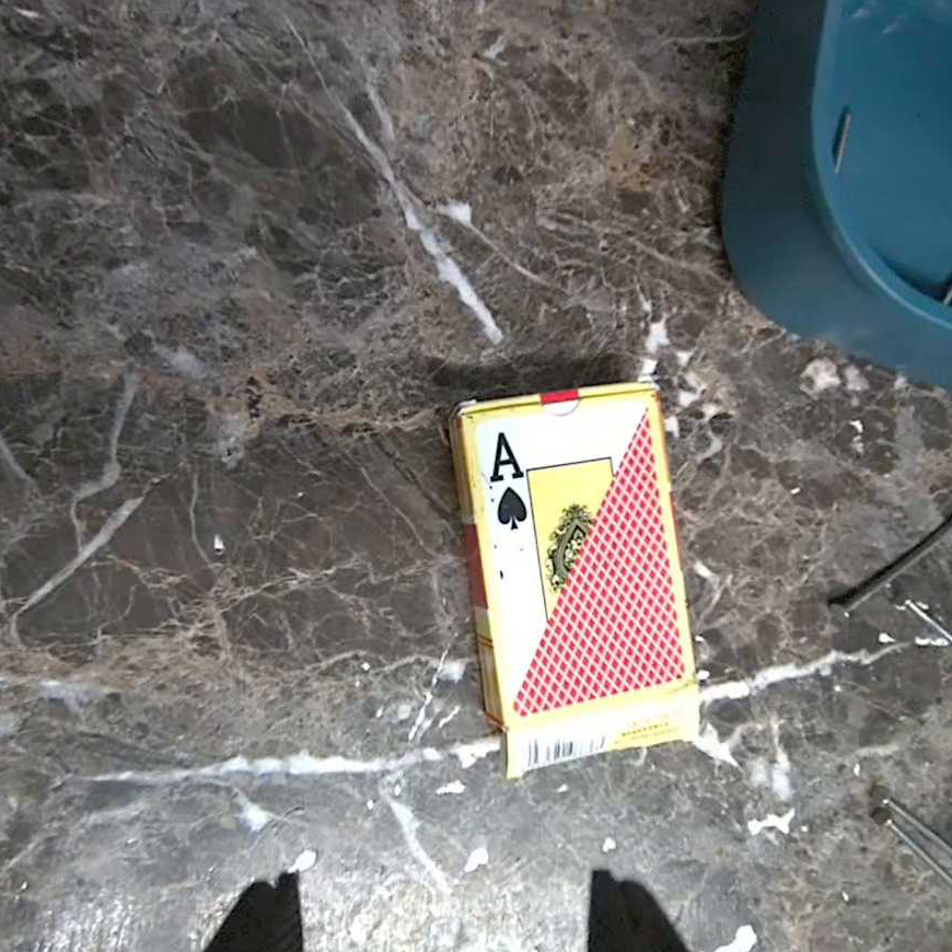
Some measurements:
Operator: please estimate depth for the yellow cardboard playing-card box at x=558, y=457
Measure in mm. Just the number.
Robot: 226
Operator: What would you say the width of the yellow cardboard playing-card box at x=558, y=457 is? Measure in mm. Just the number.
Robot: 68
